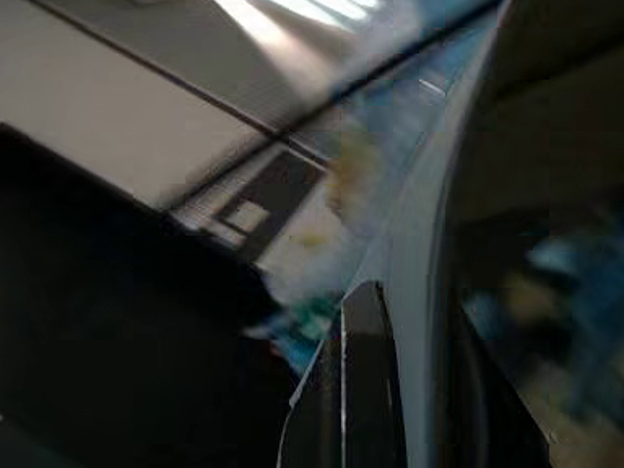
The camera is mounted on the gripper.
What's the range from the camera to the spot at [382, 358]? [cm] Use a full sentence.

The depth of the spot at [382, 358] is 8.1 cm.

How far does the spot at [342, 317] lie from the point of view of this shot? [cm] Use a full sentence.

The camera is separated from the spot at [342, 317] by 8.9 cm.

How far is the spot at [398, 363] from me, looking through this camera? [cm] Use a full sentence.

In camera coordinates, the spot at [398, 363] has a depth of 8.1 cm.

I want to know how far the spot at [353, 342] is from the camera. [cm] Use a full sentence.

The spot at [353, 342] appears at a camera distance of 8.4 cm.

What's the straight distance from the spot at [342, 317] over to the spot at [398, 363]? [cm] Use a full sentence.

The distance of the spot at [342, 317] from the spot at [398, 363] is about 1.2 cm.

